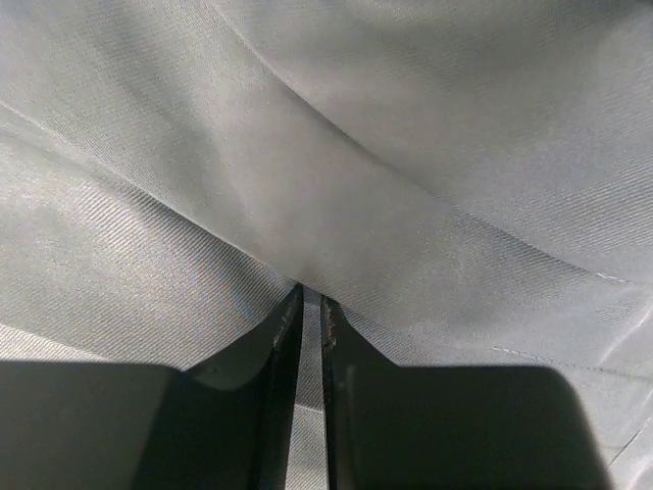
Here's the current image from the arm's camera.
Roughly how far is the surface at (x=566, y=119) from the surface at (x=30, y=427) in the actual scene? approx. 154 mm
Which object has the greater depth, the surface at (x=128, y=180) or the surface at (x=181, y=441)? the surface at (x=128, y=180)
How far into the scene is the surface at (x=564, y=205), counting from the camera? approx. 140 mm
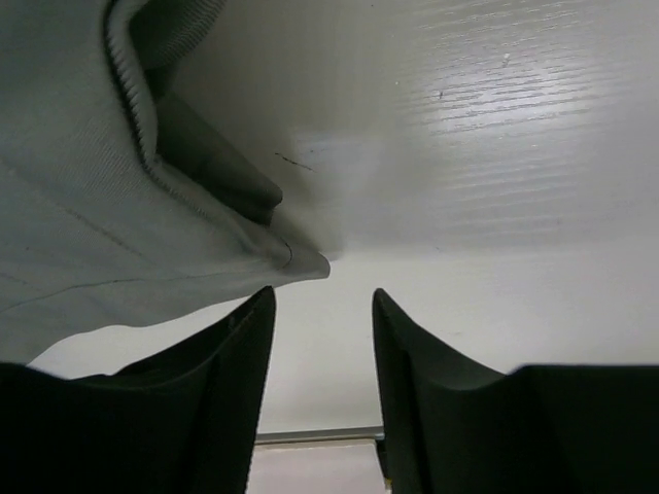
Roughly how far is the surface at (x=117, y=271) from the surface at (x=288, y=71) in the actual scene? approx. 107 mm
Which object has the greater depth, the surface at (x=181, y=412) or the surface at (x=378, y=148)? the surface at (x=378, y=148)
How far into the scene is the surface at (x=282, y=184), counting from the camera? approx. 161 mm
